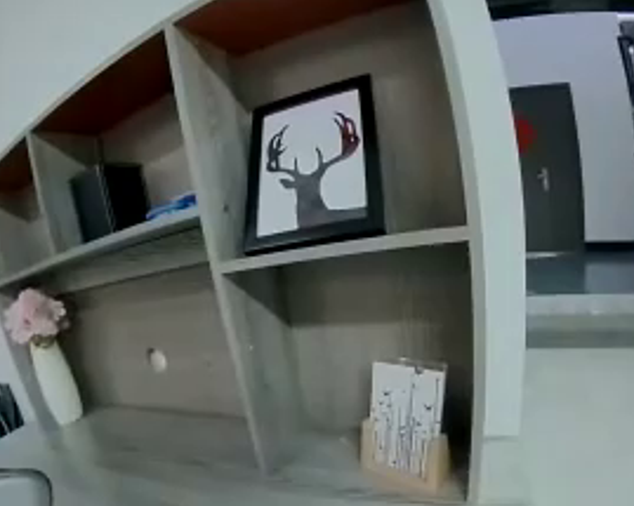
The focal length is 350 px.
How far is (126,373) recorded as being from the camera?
65.5cm

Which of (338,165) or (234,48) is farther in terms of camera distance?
(234,48)

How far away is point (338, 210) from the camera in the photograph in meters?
0.367

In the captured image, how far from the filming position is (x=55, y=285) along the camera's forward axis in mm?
670

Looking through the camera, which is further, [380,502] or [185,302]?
[185,302]

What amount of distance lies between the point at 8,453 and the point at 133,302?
1.374ft

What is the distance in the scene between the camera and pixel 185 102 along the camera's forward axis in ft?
1.186

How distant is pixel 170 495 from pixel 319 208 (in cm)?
39.7

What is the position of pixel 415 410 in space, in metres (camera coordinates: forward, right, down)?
(0.361, 0.113, 0.169)

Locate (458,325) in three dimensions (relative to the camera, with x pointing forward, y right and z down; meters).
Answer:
(0.412, 0.171, 0.082)

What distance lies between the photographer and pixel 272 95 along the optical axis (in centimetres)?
46.3

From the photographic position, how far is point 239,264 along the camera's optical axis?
0.360 m

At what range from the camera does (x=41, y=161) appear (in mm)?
478

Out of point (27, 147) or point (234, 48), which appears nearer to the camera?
point (234, 48)

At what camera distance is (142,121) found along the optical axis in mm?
550

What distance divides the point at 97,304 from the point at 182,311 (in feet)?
0.785

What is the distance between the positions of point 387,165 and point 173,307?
408 mm

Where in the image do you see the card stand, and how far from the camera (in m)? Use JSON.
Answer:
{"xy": [408, 424], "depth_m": 0.364}
